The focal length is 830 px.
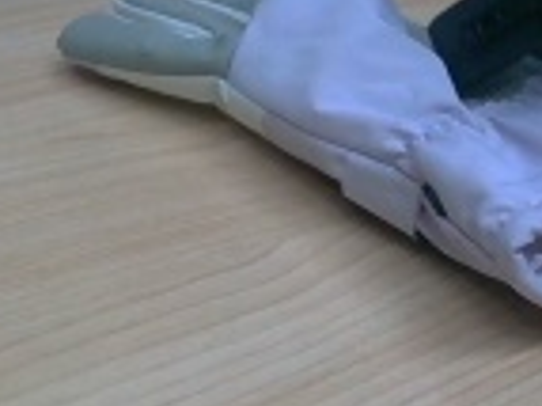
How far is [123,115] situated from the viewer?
0.305 meters

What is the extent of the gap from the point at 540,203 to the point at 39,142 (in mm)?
173

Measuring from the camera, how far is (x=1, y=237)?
0.776ft

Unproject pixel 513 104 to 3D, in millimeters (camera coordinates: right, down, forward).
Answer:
(69, -28, 238)

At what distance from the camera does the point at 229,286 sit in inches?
8.51

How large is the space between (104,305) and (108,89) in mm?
137

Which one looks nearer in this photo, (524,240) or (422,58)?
(524,240)

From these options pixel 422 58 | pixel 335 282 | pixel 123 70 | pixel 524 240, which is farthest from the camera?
pixel 123 70

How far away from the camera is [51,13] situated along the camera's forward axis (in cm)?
40.4

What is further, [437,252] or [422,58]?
[422,58]

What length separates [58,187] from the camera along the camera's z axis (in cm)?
26.1

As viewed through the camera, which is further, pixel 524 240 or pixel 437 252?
pixel 437 252

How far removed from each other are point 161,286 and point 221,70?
0.300ft

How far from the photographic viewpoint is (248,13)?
31.7 centimetres

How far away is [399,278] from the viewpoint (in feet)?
0.716

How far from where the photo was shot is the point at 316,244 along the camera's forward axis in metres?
0.233

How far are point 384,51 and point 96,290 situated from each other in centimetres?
11.4

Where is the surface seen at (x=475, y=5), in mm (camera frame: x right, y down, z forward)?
(59, -56, 243)

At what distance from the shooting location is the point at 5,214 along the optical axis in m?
0.247

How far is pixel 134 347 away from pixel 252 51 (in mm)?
116

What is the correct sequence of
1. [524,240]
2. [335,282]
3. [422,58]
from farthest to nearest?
[422,58] > [335,282] > [524,240]

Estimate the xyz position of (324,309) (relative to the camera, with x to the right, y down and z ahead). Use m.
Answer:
(0.013, 0.027, 0.208)
